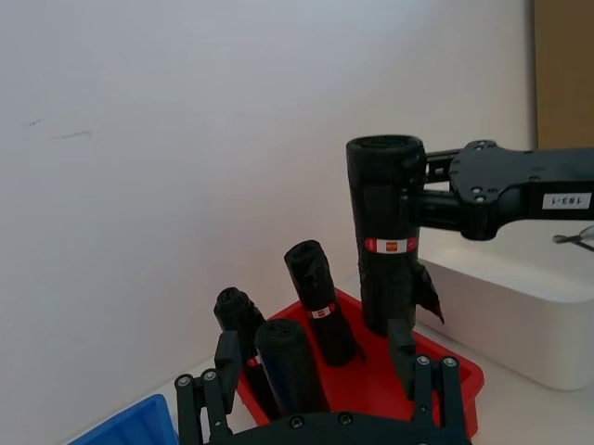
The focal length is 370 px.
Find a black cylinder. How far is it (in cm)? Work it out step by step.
Pixel: (285, 352)
Endpoints: (268, 376), (314, 360)
Size in pixels = √((314 − 268)² + (376 − 360)²) = 49 px
True size ≈ 3.8 cm
Distance from the camera = focal length × true size / size in pixels = 370 × 3.8 / 49 = 28.7 cm
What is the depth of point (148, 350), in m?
0.500
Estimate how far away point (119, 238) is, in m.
0.457
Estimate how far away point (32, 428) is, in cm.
44.6
